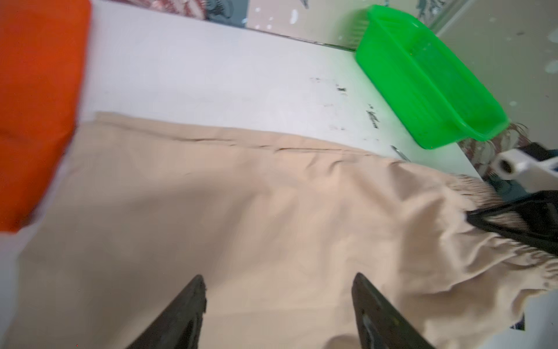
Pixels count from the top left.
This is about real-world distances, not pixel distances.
distance point x=349, y=101 and point x=182, y=147 -> It's about 0.352 m.
distance point x=487, y=160 and point x=209, y=153 -> It's about 0.721 m.
distance point x=486, y=204 and point x=447, y=237 -> It's about 0.094 m.
Please report the distance between the lens and point x=487, y=160. -> It's about 0.536 m away.
Has point x=349, y=101 got more than 0.56 m of space between it and the camera? Answer yes or no. -> No
How far is point x=447, y=237 from me, looking through this camera? -> Estimated at 0.252 m.
What's the camera's distance to point x=182, y=147? -> Its depth is about 0.244 m.
Tell me how far into the scene point x=209, y=153 sits, measured from the camera. -> It's 0.253 m away.
